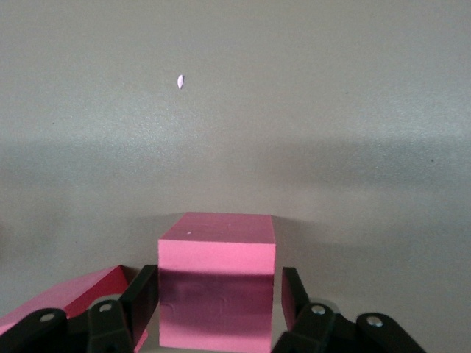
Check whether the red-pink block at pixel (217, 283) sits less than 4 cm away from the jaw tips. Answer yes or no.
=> yes
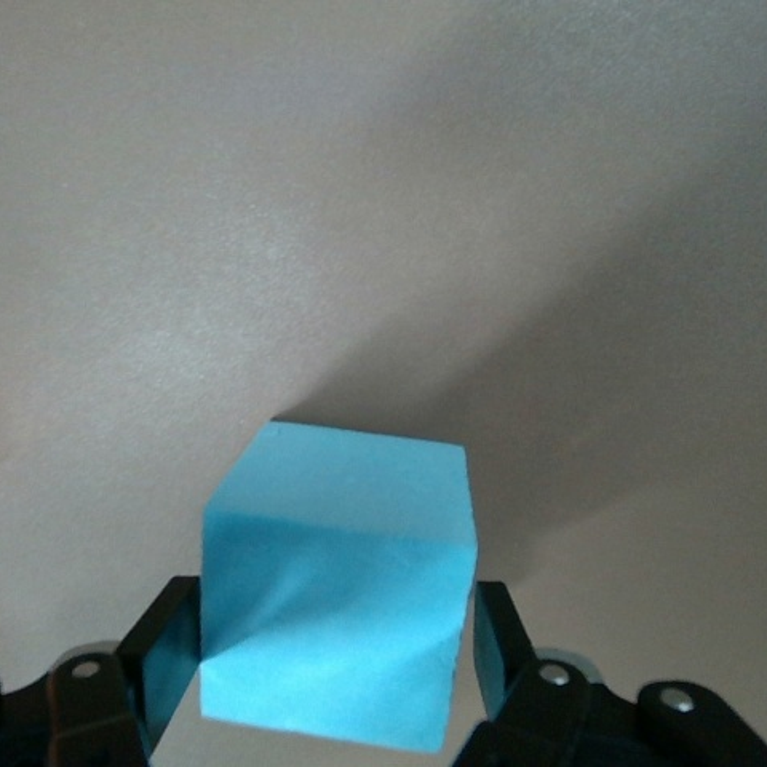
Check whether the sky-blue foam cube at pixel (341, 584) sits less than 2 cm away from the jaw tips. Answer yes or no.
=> no
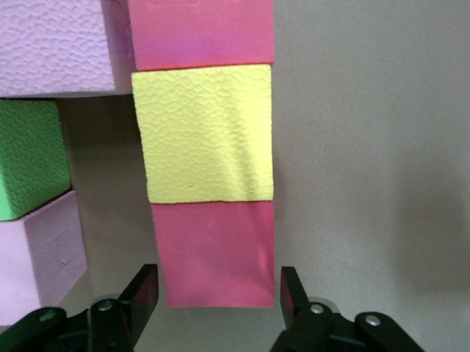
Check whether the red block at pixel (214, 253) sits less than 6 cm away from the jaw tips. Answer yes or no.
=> yes
